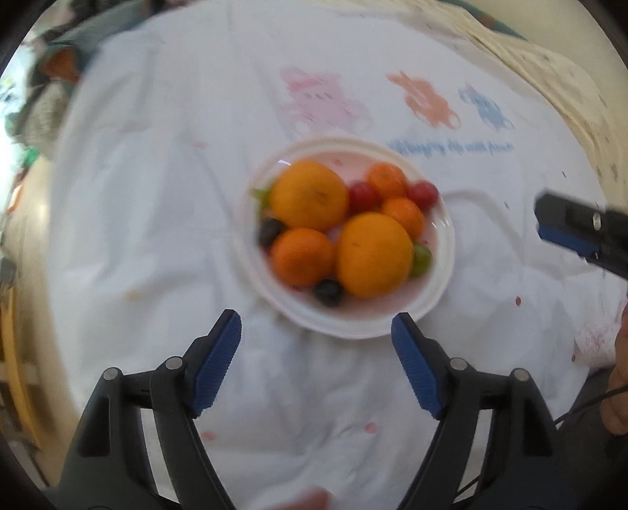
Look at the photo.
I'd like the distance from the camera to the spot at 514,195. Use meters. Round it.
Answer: 0.25 m
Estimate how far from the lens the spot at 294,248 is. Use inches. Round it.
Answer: 7 in
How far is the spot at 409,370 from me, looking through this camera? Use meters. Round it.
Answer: 0.08 m
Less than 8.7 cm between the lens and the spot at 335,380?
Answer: nope
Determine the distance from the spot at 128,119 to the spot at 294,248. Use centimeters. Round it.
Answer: 30 cm
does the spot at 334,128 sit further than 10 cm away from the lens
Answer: yep
